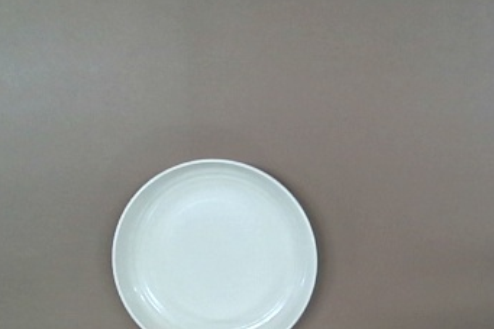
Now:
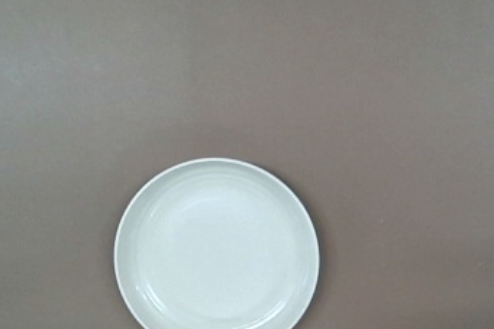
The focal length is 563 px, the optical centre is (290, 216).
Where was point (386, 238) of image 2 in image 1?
[384, 238]
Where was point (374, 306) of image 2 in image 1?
[372, 306]
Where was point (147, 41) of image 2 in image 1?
[144, 42]
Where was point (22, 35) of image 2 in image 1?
[19, 37]
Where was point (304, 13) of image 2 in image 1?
[301, 14]
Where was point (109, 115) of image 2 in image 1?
[106, 116]
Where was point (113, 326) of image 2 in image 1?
[112, 328]
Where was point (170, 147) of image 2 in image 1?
[167, 148]
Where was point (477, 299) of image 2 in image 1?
[475, 299]
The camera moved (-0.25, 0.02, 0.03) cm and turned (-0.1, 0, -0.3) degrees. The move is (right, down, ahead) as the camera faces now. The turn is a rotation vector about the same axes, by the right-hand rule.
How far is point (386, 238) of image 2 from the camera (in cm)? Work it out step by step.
Same point in image 1: (384, 238)
Lens distortion: small
Corrected for the turn = (384, 238) rotated by (0.1, 0, 0.3) degrees = (384, 238)
Parallax in x = 384 - 386 = -2 px, too small to triangulate
Estimated depth ~ 55.8 cm
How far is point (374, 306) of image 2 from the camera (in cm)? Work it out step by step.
Same point in image 1: (372, 306)
Lens distortion: small
Corrected for the turn = (372, 306) rotated by (0.1, 0, 0.3) degrees = (372, 305)
Parallax in x = 372 - 374 = -2 px, too small to triangulate
Estimated depth ~ 56.8 cm
